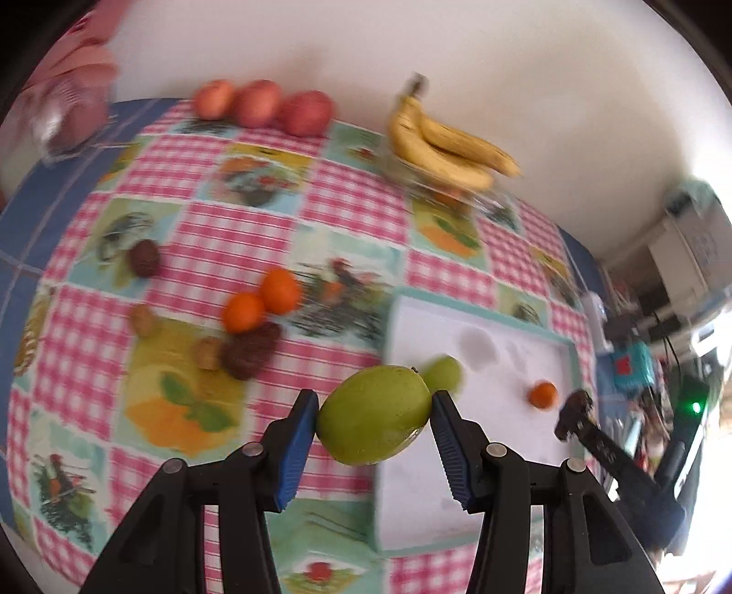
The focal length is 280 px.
Input: Report the depth value at point (338, 231). Reply in plain English.
Output: Somewhere near 280 mm.
Input: For this image, determine the depth of point (309, 495). Reply in plain English.
Output: It's 184 mm away.
Input: From this vantage point, how far off is point (378, 399)? Reply in plain English.
Output: Depth: 103 mm.
Input: whether point (290, 150) is farther from the viewer than point (434, 385)
Output: yes
